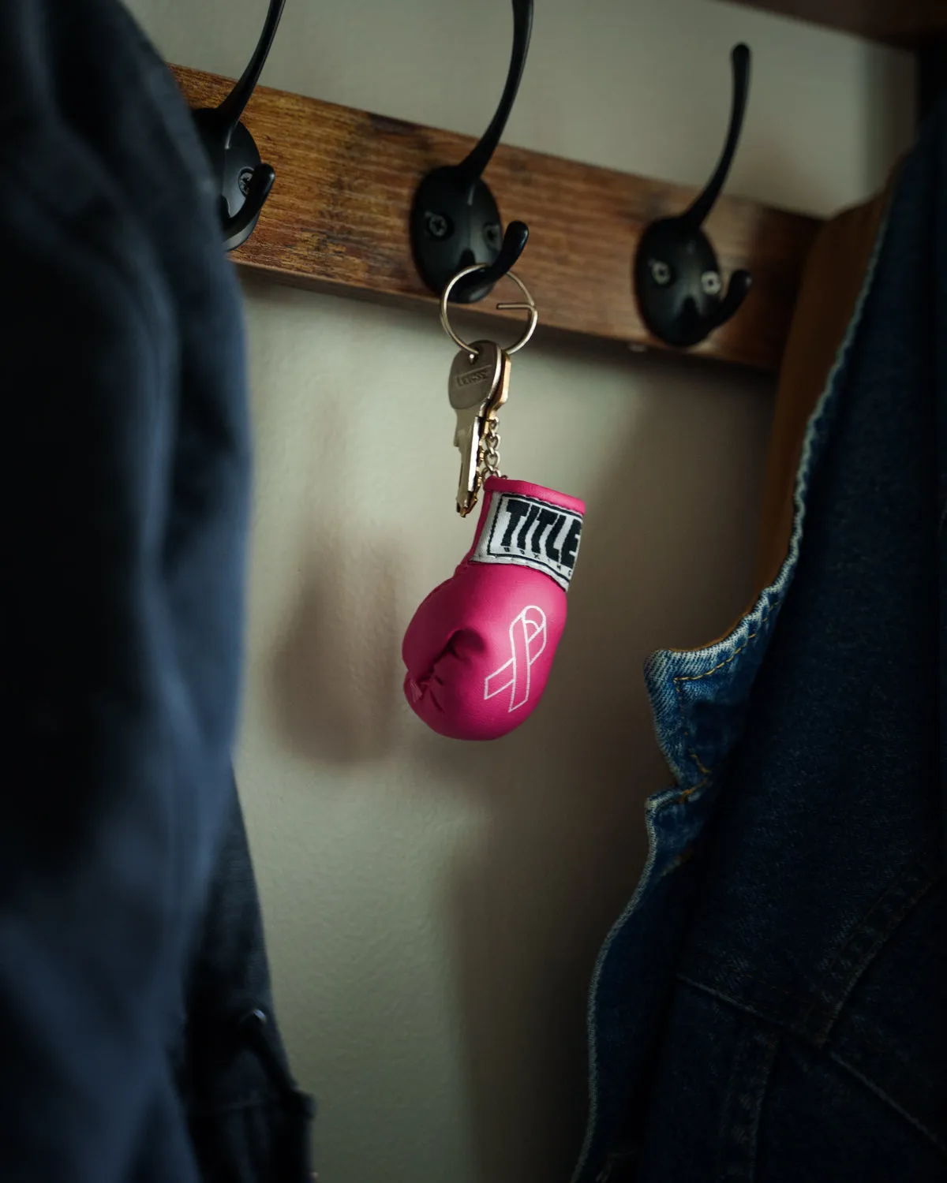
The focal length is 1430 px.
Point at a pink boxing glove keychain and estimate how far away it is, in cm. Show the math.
Position in the image: (497, 572)
Endpoints: (483, 736), (511, 274)
Apparent size = √((511 - 483)² + (736 - 274)²) = 463 px
Real size ≈ 15.0 cm
Depth = focal length · real size / apparent size = 1430 · 15.0 / 463 = 46.3 cm
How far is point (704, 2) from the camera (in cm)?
60.9
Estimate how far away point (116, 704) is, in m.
0.31
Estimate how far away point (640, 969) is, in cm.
51.2
